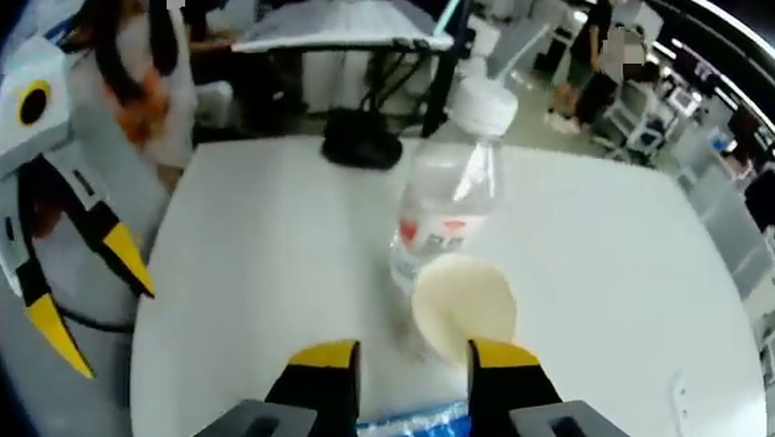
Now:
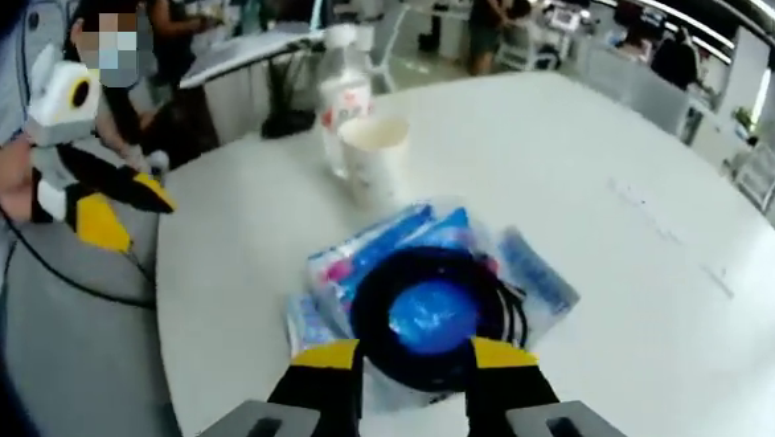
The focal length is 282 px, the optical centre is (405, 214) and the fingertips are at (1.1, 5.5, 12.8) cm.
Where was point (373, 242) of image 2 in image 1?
out of view
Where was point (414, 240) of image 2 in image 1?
out of view
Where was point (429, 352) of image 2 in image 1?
out of view
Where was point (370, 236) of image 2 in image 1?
[396, 430]
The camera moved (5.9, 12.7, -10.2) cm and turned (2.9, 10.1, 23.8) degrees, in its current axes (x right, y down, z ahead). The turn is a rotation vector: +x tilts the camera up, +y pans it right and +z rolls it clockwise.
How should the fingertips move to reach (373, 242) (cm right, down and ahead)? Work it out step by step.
Match in image 1: out of view, so can't triangulate
Depth by eye ≈ 23.8 cm
Right of the camera = (x - centre x) · depth / focal length = (373 - 405) · 23.8 / 282 = -2.7 cm
Down from the camera = (y - centre y) · depth / focal length = (242 - 214) · 23.8 / 282 = 2.4 cm
Offset = (right, down, depth) - fingertips = (-2.7, 2.4, 23.8) - (1.1, 5.5, 12.8) = (-3.8, -3.1, 11.0) cm
If I closed now, would that point be between the fingertips? no
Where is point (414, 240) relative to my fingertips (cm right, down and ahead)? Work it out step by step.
Match in image 1: out of view, so can't triangulate
Depth by eye ≈ 21.7 cm
Right of the camera = (x - centre x) · depth / focal length = (414 - 405) · 21.7 / 282 = 0.7 cm
Down from the camera = (y - centre y) · depth / focal length = (240 - 214) · 21.7 / 282 = 2.0 cm
Offset = (right, down, depth) - fingertips = (0.7, 2.0, 21.7) - (1.1, 5.5, 12.8) = (-0.4, -3.5, 8.9) cm
If I closed now, would that point be between the fingertips? no
